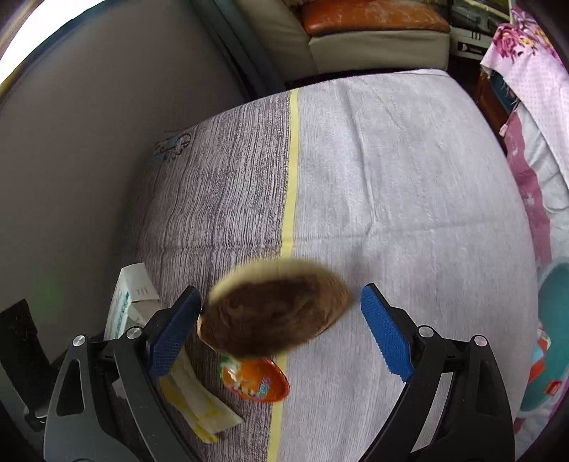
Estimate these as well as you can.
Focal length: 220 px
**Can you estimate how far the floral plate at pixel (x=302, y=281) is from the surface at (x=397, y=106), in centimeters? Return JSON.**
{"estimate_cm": null}

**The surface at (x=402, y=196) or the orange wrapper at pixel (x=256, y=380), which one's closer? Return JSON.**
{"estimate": "orange wrapper at pixel (x=256, y=380)"}

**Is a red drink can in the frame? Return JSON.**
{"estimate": false}

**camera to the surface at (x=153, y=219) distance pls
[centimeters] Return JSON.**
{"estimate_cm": 29.9}

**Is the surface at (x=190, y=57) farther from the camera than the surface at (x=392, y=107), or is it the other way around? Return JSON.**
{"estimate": "surface at (x=190, y=57)"}

